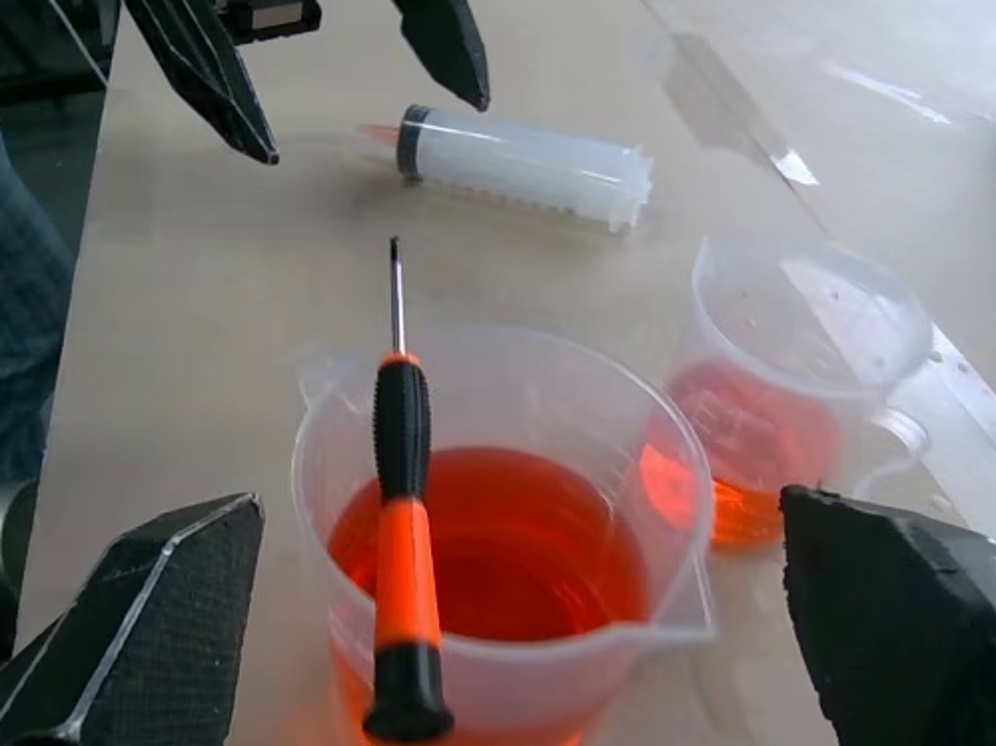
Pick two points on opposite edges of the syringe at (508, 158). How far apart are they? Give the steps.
True size ≈ 3.7 cm
Endpoints: (499, 201), (516, 125)
Size in the image = √((516 − 499)² + (201 − 125)²) = 78 px
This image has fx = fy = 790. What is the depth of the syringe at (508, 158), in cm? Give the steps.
Distance = focal length × true size / size in the image = 790 × 3.7 / 78 = 37.5 cm
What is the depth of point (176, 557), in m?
0.074
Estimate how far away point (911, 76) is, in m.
0.529
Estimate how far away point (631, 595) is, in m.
0.209
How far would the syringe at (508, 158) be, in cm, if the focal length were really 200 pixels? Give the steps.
Distance = focal length × true size / size in the image = 200 × 3.7 / 78 = 9.5 cm
